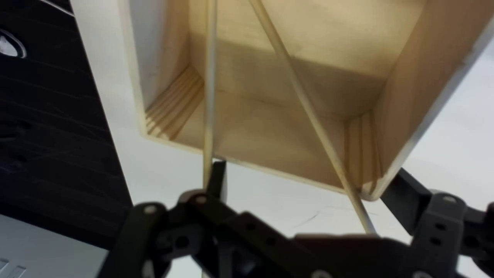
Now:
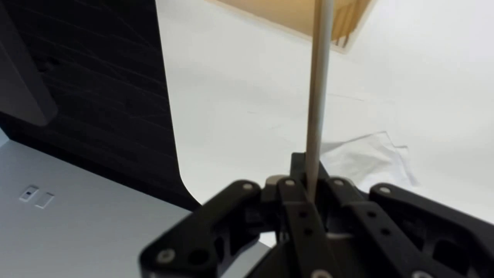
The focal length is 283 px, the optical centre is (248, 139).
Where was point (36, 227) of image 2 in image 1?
out of view
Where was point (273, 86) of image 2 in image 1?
[260, 194]
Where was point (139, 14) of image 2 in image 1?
hidden
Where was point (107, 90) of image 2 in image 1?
[83, 151]
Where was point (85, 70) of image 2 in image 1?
[60, 132]
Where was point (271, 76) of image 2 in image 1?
[256, 184]
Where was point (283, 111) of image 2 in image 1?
[275, 218]
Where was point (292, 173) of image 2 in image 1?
on the gripper
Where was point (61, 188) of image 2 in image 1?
[35, 257]
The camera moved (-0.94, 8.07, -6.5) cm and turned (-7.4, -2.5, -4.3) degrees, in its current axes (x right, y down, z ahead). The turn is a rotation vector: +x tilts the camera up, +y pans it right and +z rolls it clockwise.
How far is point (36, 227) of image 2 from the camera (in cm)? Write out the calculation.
Same point in image 1: out of view, so can't triangulate
Depth ≈ 220.0 cm
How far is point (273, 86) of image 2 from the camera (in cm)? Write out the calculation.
Same point in image 1: (260, 194)
Lens distortion: small
Without the rotation = (260, 194) rotated by (7.4, 2.5, 4.3) degrees = (269, 158)
Shift in y = 158 - 86 = 72 px
Pixels from centre = 158 - 139 = 19 px
Depth = (focal length × move down - pixels from centre × move ahead) / shift = (283 × 8.07 - 19 × (-6.5)) / 72 = (2283.81 - (-123.5)) / 72 = 2407.31 / 72 = 33.4 cm
